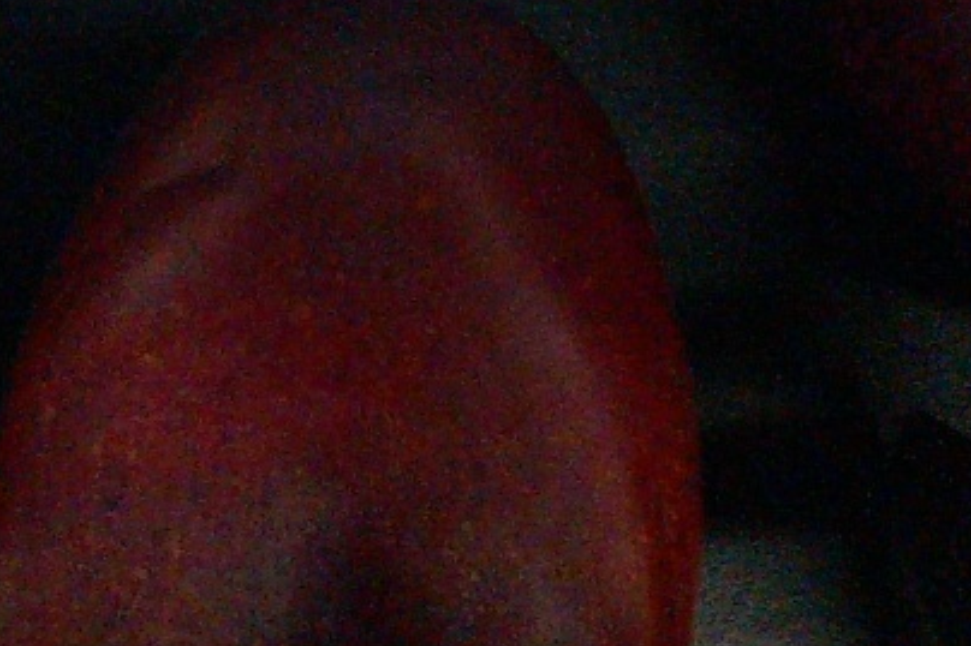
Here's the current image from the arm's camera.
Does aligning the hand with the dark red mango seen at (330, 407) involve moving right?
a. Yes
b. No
b

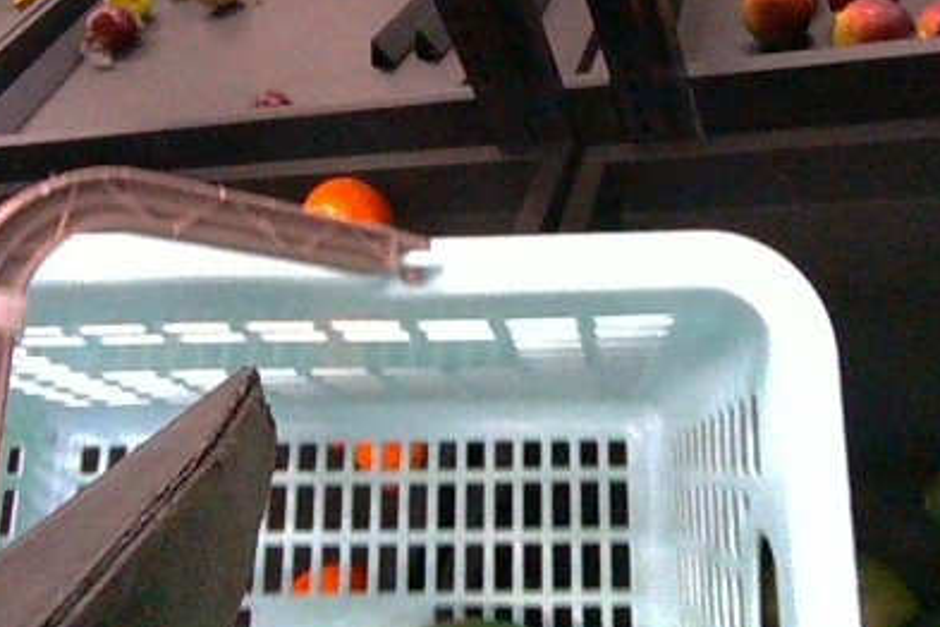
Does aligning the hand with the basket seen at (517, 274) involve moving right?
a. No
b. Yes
a

